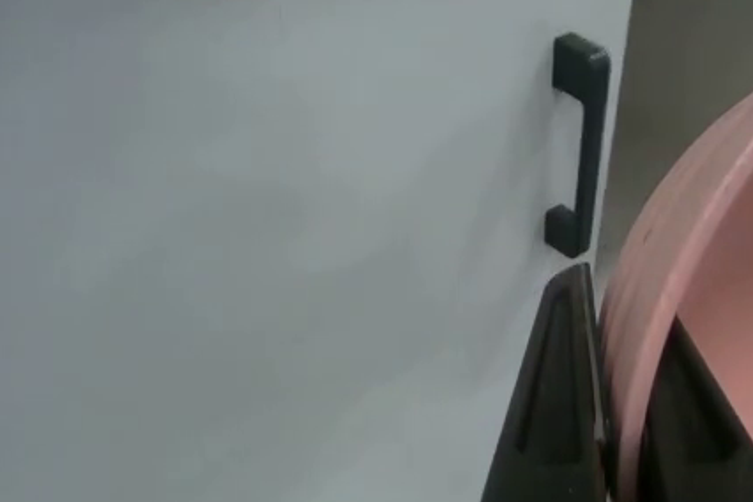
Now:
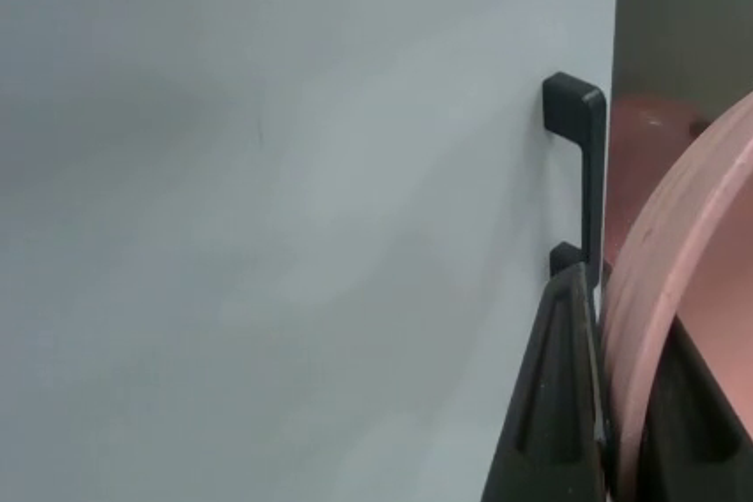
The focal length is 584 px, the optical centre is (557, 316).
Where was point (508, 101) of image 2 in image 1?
[520, 53]
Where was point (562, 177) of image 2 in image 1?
[566, 135]
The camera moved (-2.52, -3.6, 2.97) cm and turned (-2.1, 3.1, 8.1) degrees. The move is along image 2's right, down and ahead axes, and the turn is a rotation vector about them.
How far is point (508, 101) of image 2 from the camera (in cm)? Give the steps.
Match in image 1: (520, 53)
Lens distortion: small
Corrected for the turn = (520, 53) rotated by (2.1, -3.1, -8.1) degrees = (448, 35)
Shift in y = 35 - 101 = -66 px
Pixels from centre = 35 - 316 = -281 px
Depth = (focal length × move down - pixels from centre × move ahead) / shift = (584 × (-3.6) - (-281) × 2.97) / (-66) = (-2102.4 - (-834.57)) / (-66) = -1267.83 / (-66) = 19.2 cm
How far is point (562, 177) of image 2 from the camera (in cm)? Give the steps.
Match in image 1: (566, 135)
Lens distortion: small
Corrected for the turn = (566, 135) rotated by (2.1, -3.1, -8.1) degrees = (507, 114)
Shift in y = 114 - 177 = -63 px
Pixels from centre = 114 - 316 = -202 px
Depth = (focal length × move down - pixels from centre × move ahead) / shift = (584 × (-3.6) - (-202) × 2.97) / (-63) = (-2102.4 - (-599.94)) / (-63) = -1502.46 / (-63) = 23.8 cm
